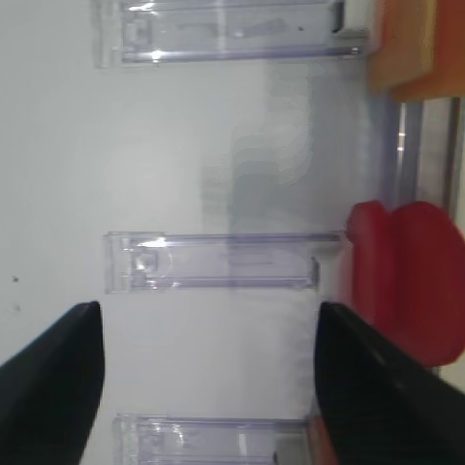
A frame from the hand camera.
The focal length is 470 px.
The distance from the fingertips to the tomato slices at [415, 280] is 0.127m.
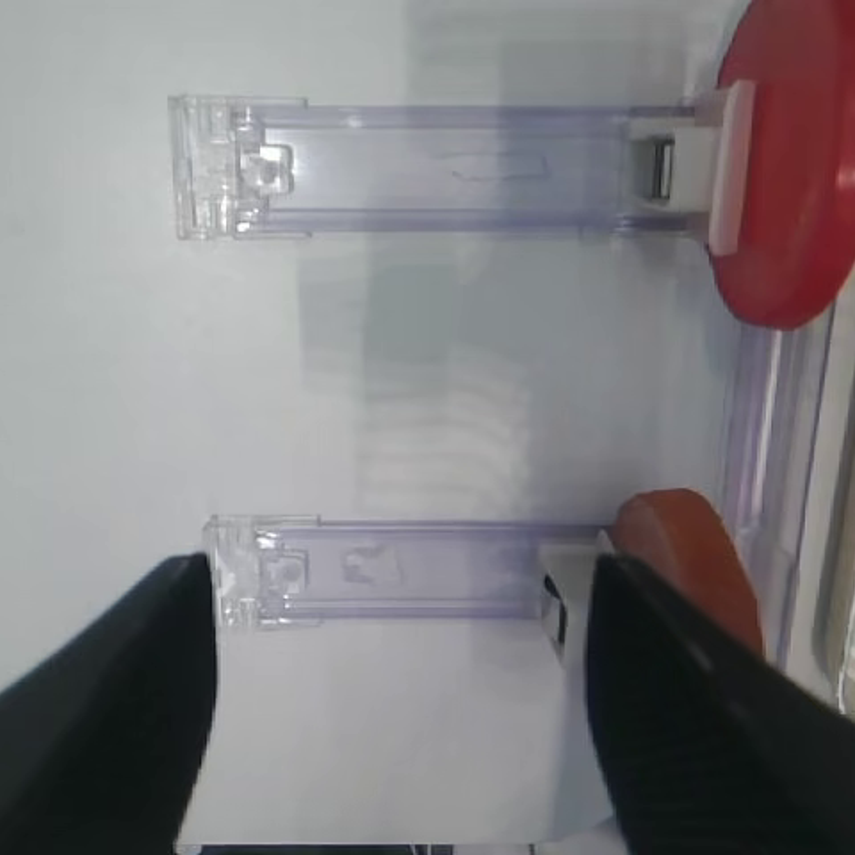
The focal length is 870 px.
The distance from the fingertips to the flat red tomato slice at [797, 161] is 0.129m.
